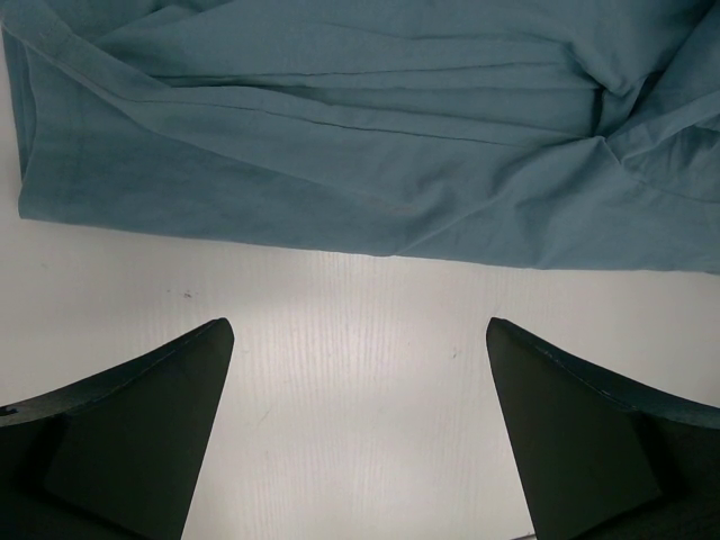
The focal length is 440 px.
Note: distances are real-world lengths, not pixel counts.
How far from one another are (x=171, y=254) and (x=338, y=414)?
0.559ft

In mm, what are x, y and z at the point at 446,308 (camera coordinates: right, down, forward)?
(66, 25, 350)

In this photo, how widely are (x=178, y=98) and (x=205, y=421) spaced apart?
0.575ft

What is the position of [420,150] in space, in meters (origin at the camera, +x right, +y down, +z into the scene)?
(0.039, -0.086, 0.300)

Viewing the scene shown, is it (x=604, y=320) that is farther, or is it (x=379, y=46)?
(x=604, y=320)

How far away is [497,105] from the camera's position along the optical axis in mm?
319

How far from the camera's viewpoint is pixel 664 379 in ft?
1.446

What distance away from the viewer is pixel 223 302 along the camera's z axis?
0.979 ft

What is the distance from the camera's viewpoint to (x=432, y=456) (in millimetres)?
378

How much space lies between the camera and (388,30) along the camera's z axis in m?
0.283

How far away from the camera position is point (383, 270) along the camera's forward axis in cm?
32.7

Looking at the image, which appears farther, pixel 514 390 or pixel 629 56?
pixel 629 56

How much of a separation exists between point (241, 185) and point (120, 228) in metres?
0.076

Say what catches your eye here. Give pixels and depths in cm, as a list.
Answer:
- table (360, 450): 35.6 cm

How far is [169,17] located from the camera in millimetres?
238

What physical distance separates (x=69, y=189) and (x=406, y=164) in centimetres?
20.4

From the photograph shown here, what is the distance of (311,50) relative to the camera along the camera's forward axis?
266mm

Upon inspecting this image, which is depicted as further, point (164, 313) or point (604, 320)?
point (604, 320)
